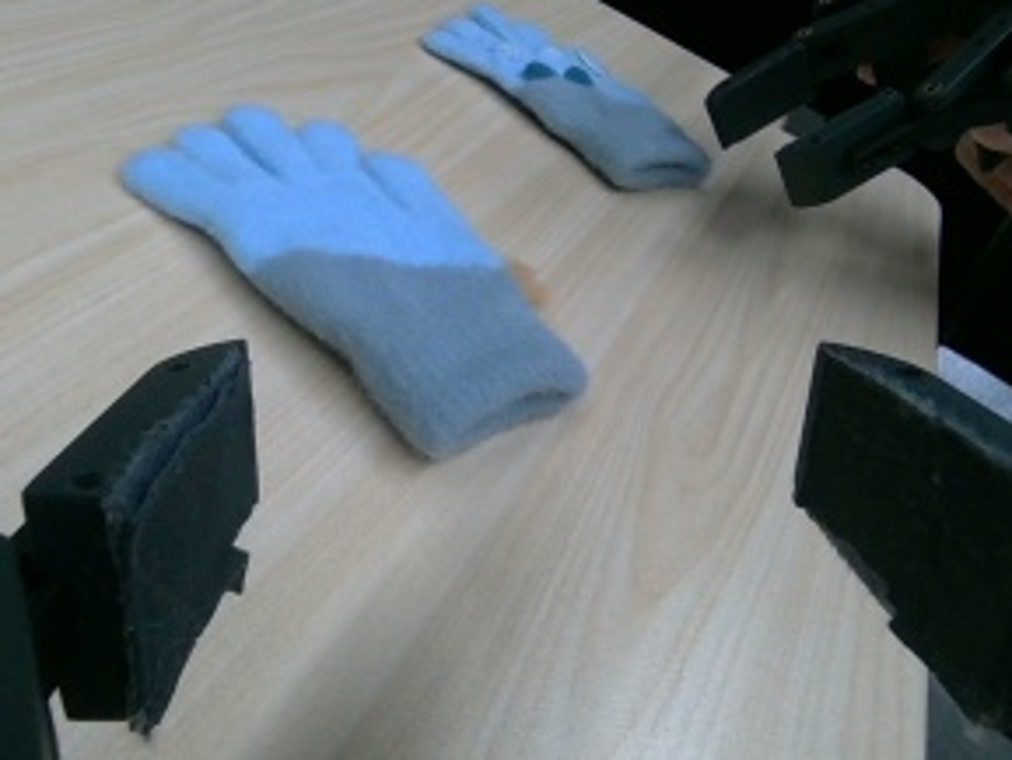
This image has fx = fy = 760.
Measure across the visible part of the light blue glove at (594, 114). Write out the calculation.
Real span: about 12.7 cm
Endpoints: (463, 19), (689, 183)
Span in the image = sqrt((689 - 463)^2 + (183 - 19)^2) = 279 px
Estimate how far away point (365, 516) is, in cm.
16.1
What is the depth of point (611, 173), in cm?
29.2
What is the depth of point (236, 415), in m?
0.091
